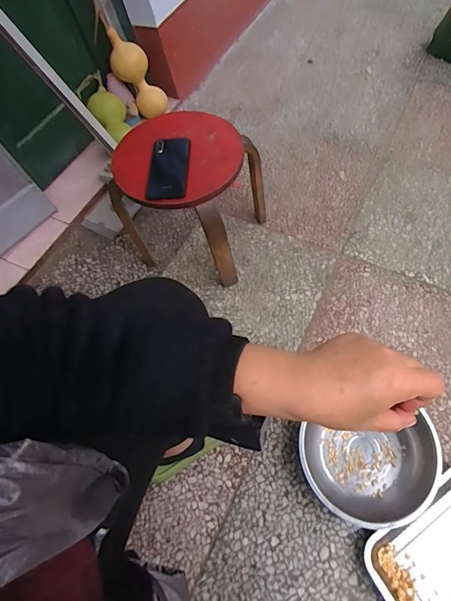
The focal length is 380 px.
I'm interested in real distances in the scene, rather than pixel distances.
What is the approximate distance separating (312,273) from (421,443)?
0.44 meters

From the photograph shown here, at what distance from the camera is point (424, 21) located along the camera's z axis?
4.739 feet

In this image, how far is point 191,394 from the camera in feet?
0.98

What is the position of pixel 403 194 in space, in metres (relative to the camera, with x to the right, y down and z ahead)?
(0.516, -0.308, 1.021)

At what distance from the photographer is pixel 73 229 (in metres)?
1.09

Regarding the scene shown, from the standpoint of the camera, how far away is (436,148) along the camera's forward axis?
1088mm

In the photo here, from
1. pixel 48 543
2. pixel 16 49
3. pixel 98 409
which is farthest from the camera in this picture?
pixel 16 49

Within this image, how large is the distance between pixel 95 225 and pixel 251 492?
78.7cm

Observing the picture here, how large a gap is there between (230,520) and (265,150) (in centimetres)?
100.9

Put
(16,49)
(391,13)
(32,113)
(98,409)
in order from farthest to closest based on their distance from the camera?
1. (391,13)
2. (32,113)
3. (16,49)
4. (98,409)

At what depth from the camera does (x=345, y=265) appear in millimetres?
936

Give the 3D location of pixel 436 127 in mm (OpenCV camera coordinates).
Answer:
(694, -571, 1133)

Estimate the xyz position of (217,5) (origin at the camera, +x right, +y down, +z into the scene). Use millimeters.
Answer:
(-24, -1011, 1234)

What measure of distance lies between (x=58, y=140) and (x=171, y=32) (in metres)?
0.51

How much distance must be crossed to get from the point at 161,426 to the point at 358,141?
1137 mm

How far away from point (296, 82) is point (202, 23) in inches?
14.98

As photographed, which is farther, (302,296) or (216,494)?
(302,296)

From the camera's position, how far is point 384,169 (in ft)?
3.52

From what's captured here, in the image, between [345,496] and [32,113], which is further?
[32,113]

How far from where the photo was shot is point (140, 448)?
1.139 feet

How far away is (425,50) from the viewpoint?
1.35 meters

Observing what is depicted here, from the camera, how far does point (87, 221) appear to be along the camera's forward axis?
1088mm

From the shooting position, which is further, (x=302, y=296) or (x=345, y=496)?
(x=302, y=296)
